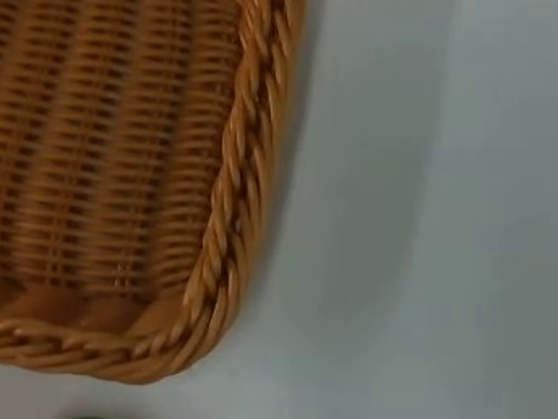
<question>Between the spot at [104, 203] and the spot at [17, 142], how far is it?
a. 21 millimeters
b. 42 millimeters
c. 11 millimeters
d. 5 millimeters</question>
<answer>b. 42 millimeters</answer>
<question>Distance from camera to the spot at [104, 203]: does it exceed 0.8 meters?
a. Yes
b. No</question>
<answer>b. No</answer>
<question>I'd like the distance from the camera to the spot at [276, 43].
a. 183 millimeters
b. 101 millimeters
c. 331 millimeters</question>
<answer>c. 331 millimeters</answer>
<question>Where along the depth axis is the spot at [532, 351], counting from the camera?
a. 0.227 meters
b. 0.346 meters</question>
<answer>b. 0.346 meters</answer>
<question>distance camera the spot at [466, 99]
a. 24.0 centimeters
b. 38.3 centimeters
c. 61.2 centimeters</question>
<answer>b. 38.3 centimeters</answer>
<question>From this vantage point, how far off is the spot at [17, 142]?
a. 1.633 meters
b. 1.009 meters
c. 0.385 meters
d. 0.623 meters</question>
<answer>c. 0.385 meters</answer>
